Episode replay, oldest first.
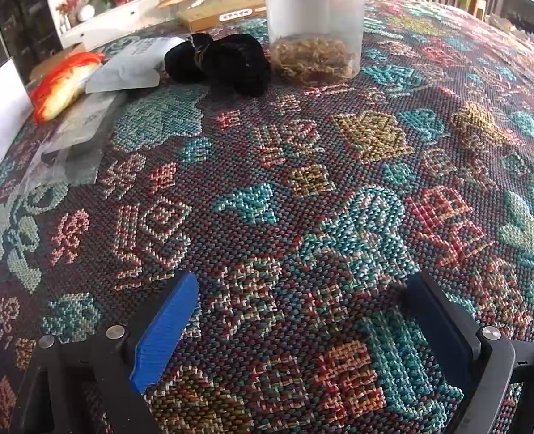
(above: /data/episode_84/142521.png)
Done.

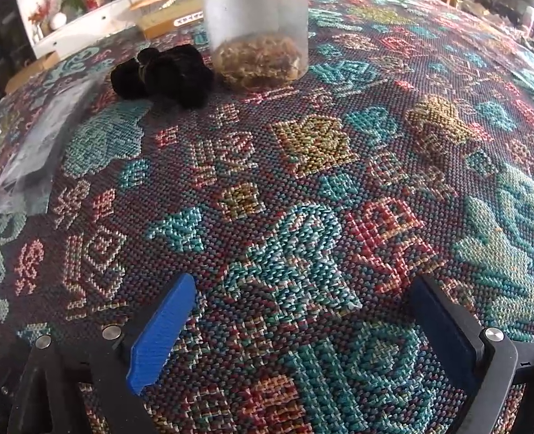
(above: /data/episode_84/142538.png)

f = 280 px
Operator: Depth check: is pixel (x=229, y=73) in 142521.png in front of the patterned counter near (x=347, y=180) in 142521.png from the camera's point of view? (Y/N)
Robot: N
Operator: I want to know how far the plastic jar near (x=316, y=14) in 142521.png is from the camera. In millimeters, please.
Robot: about 160 mm
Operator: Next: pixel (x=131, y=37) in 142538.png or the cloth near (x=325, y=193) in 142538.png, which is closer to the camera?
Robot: the cloth near (x=325, y=193) in 142538.png
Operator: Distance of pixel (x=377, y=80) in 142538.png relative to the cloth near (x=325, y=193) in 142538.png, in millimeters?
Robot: about 126 mm
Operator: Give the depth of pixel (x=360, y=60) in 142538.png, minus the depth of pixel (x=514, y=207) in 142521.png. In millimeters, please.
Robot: 104 mm
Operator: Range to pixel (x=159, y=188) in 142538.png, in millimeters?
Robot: about 155 mm
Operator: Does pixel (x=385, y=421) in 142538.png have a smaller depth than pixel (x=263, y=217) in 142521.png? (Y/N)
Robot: Y
